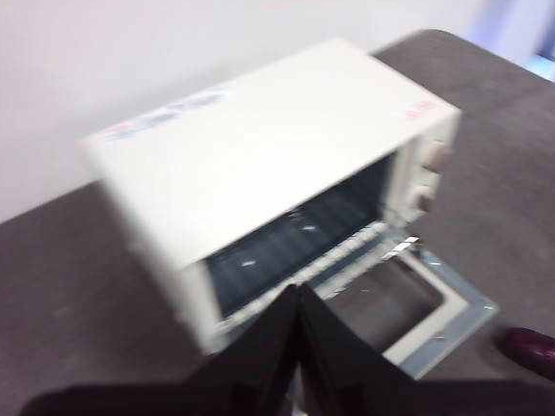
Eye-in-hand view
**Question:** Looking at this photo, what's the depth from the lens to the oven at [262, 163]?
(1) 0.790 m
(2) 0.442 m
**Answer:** (2) 0.442 m

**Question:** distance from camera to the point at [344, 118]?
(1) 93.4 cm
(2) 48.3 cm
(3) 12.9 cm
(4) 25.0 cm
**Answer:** (2) 48.3 cm

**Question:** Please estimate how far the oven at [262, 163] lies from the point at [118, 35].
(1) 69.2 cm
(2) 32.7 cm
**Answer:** (2) 32.7 cm

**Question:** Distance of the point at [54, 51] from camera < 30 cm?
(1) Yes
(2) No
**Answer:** (2) No

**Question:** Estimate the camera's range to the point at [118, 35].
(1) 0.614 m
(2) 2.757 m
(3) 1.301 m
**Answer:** (1) 0.614 m

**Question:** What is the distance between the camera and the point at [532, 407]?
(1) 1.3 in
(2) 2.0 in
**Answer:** (2) 2.0 in

